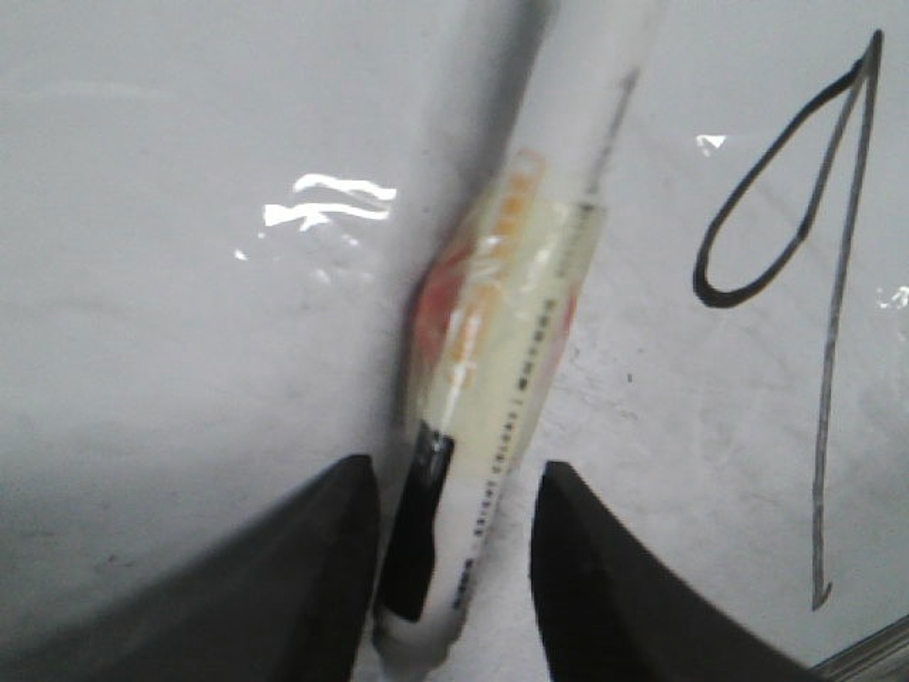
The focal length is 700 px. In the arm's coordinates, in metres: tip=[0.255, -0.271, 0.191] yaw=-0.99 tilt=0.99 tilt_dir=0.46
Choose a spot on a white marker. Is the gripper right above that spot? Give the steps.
White marker: pixel (496, 399)
Where the gripper would land: (453, 511)
Gap right in the picture ≈ 0.002 m
Gap up in the picture ≈ 0.009 m
Picture right, in the arm's axes = (cos(yaw), sin(yaw)) = (cos(-0.99), sin(-0.99)) = (0.549, -0.836)
Picture up, in the arm's axes = (-sin(yaw), cos(yaw)) = (0.836, 0.549)
Move = gap right × picture right + gap up × picture up = 0.002 × (0.549, -0.836) + 0.009 × (0.836, 0.549) = (0.009, 0.003) m
Target = tip + move = (0.255, -0.271) + (0.009, 0.003) = (0.264, -0.268) m
Distance to move = √(0.009² + 0.003²) = 0.009 m
Lined up (within 0.02 m)? 0.009 < 0.02, so yes
